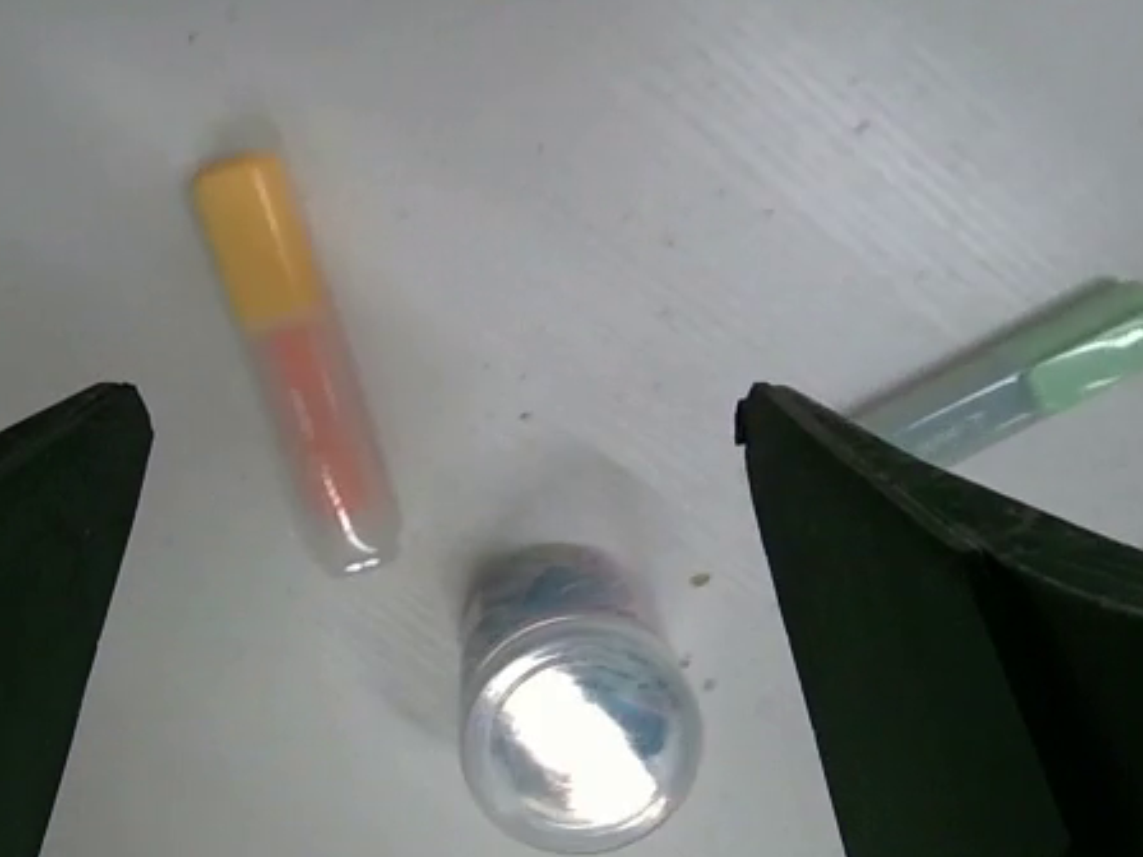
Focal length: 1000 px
The direction the orange highlighter near (x=246, y=205) must move sideways to be horizontally centred in the image is right.
If the robot picked up the orange highlighter near (x=246, y=205), it would carry it to the green highlighter near (x=1113, y=332) by moving it to the right in the frame.
